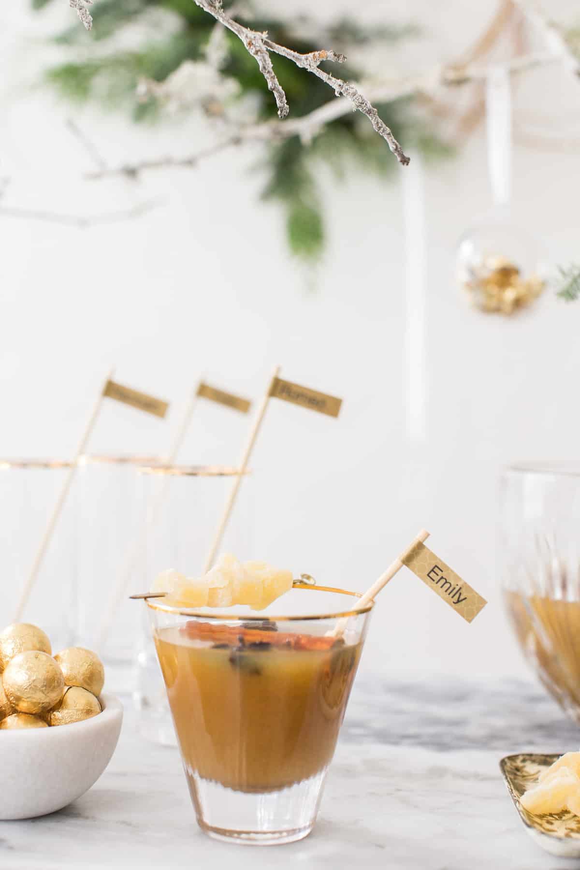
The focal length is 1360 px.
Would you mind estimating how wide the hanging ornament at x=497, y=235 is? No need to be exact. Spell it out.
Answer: five centimetres
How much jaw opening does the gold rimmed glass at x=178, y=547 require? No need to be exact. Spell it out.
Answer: five centimetres
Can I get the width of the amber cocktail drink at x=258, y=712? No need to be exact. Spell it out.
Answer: nine centimetres
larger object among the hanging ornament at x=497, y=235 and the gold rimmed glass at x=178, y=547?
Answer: the hanging ornament
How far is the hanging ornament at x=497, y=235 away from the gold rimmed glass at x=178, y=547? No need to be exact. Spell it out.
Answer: thirty-eight centimetres
